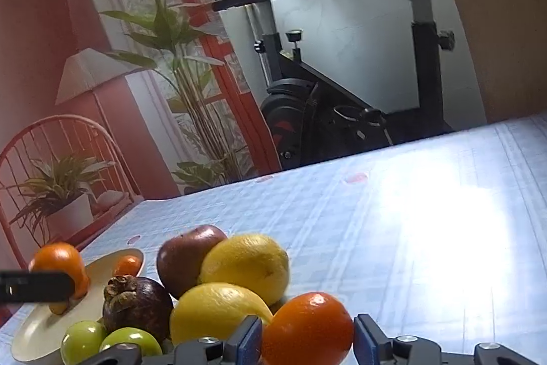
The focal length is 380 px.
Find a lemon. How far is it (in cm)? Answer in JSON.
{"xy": [253, 262], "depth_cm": 24.5}
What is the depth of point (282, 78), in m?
1.21
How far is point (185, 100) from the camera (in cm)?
106.2
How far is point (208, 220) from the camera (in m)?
0.49
